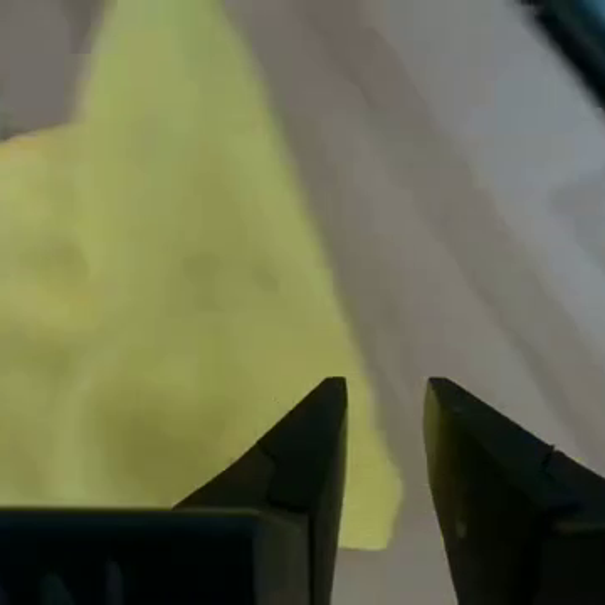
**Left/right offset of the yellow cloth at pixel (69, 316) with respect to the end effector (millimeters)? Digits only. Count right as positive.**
-100

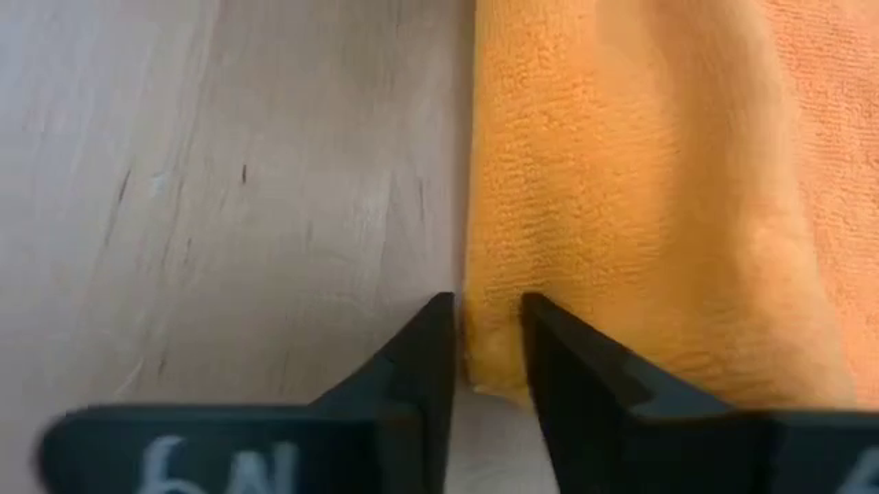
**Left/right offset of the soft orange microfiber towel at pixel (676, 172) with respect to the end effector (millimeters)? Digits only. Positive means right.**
+47

